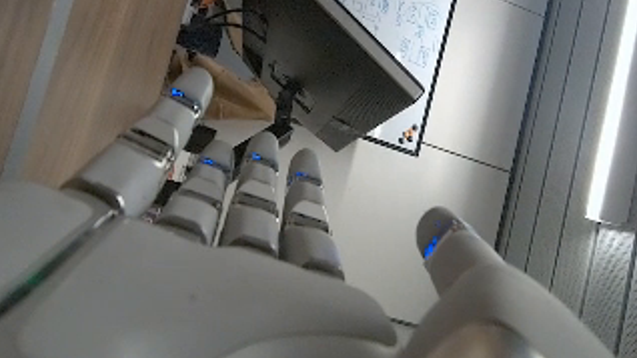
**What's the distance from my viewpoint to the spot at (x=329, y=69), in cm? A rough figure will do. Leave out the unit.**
80

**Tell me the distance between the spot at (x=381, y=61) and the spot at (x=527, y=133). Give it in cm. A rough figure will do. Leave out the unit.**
200

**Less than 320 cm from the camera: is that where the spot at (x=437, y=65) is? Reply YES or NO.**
YES

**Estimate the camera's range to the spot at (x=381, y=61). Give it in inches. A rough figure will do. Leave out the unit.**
27

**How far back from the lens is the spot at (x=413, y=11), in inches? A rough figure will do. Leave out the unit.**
83

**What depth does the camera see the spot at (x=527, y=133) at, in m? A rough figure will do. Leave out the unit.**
2.37

